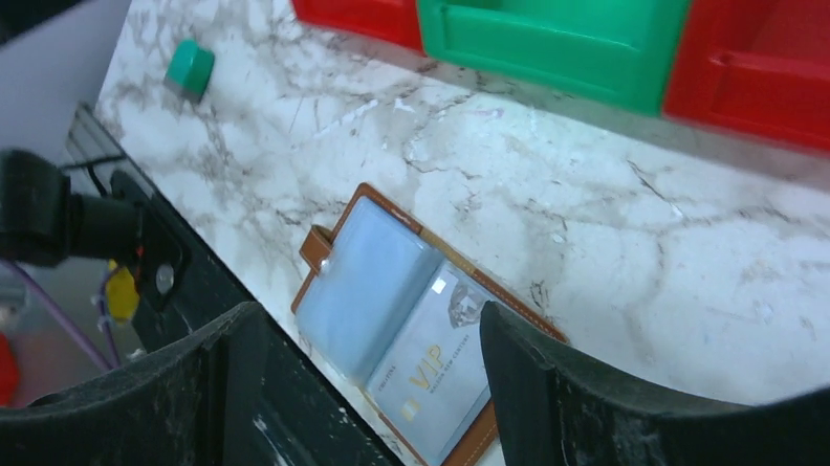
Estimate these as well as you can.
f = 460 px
Q1. Horizontally speaking, is the silvery credit card right of the tool tip?
(A) No
(B) Yes
A1. (B)

Q2. how far ahead of the gripper tips is the card holder at 380,262 along its axis
(A) 83 millimeters
(B) 190 millimeters
(C) 288 millimeters
(D) 126 millimeters
A2. (A)

Q3. What is the lateral distance, with direction, from the gripper tips to the card holder at 380,262? No need to be exact.
A3. 1 millimeter right.

Q4. how far till the fingertips are even with the silvery credit card
No need to be exact.
A4. 21 millimeters.

